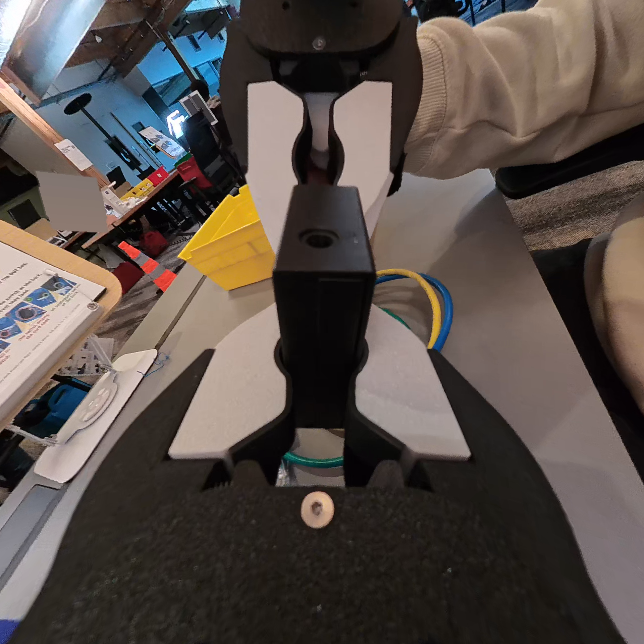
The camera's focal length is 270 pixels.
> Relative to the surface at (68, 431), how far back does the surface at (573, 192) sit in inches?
approximately 26.5 inches
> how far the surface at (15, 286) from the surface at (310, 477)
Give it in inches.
approximately 19.1 inches
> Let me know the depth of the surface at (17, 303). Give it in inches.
approximately 14.7 inches
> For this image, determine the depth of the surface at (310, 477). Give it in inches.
approximately 8.5 inches
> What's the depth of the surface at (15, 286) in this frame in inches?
approximately 15.0 inches
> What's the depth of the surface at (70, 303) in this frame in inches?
approximately 15.9 inches
